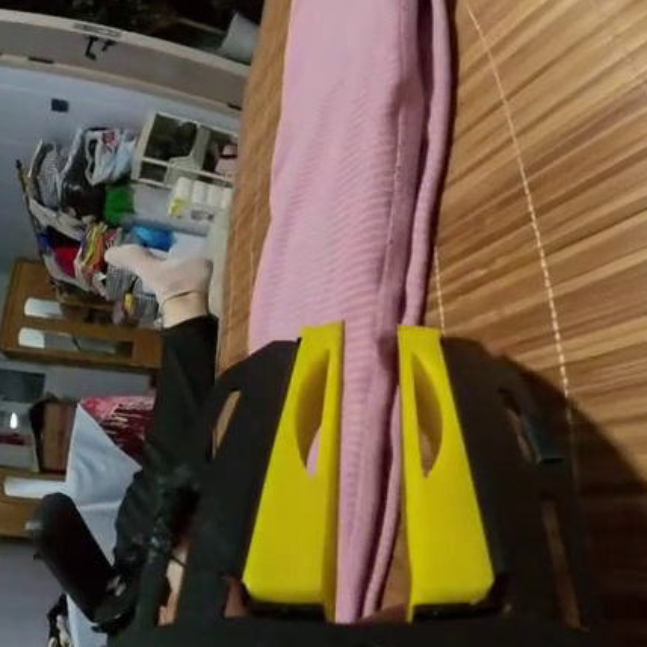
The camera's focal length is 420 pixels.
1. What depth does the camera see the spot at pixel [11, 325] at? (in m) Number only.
3.953
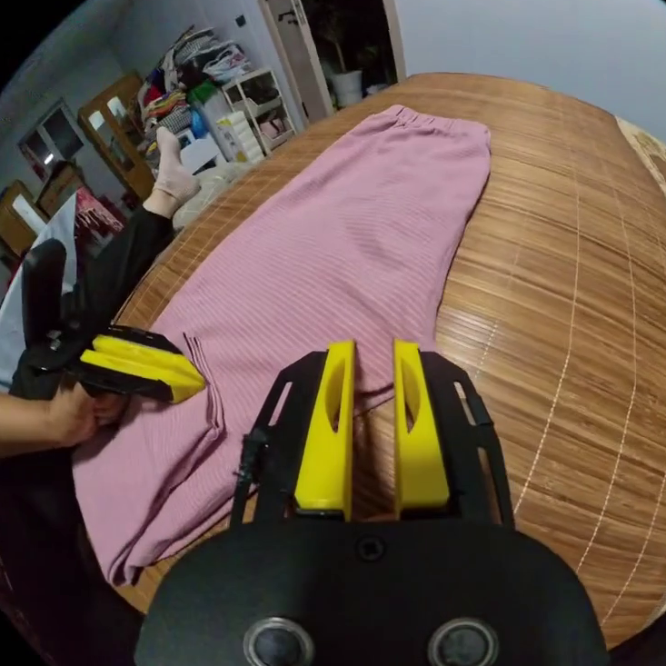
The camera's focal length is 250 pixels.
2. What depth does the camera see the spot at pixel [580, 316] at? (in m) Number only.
0.168
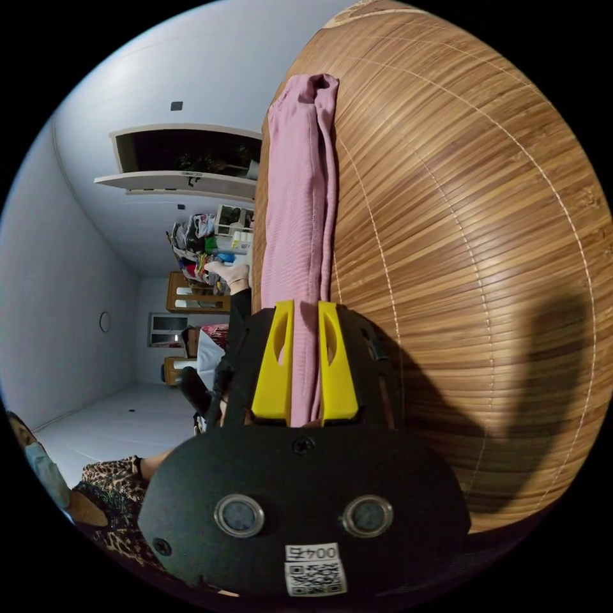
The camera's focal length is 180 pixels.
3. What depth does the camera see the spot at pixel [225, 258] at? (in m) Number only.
2.603
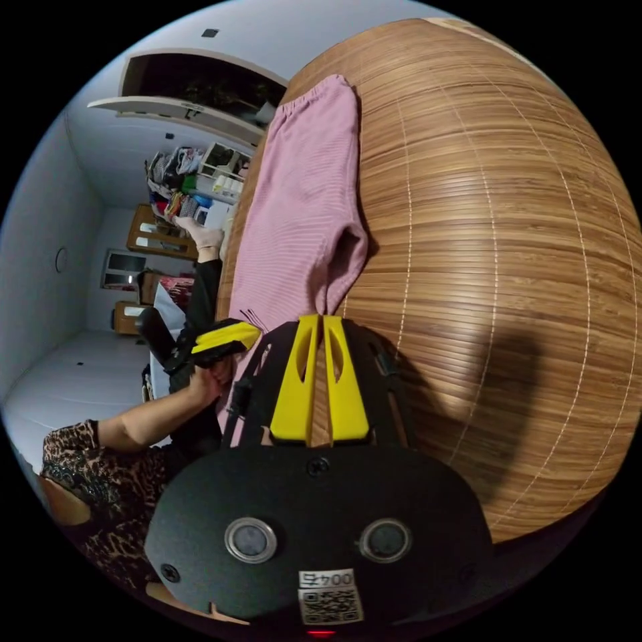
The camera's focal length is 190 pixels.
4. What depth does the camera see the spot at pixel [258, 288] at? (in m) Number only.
0.309
